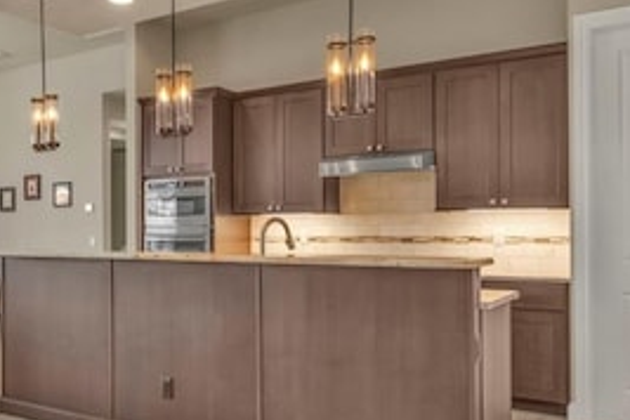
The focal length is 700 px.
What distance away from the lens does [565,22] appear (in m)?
5.25

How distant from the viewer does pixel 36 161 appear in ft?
27.0

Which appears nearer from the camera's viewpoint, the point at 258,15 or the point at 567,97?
the point at 567,97

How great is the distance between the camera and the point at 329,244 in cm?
599

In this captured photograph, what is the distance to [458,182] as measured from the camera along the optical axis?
5.20m

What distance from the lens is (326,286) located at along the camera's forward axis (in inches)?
127

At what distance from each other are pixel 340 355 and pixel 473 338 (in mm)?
589

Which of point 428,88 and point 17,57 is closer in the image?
point 428,88

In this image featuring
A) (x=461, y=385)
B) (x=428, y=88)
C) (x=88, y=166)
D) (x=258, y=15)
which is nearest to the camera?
(x=461, y=385)

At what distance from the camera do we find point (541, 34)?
17.5ft

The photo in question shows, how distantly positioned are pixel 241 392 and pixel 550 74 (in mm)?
3011

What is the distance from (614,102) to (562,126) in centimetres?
47

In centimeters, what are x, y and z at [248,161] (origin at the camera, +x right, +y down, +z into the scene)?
(-61, -42, 609)

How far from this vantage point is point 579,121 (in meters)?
4.50

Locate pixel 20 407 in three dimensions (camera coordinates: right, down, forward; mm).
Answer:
(-1862, 1243, 4152)

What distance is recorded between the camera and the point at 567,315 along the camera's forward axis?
4.63m

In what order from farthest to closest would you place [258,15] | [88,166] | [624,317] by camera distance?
[88,166], [258,15], [624,317]

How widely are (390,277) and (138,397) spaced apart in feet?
5.29

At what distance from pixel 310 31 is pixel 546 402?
11.4 feet

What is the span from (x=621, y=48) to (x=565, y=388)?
6.82 feet

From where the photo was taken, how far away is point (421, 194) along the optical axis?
567 centimetres

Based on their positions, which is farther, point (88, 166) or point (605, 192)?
point (88, 166)

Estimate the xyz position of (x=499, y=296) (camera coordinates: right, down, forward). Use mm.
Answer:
(796, 387, 3291)
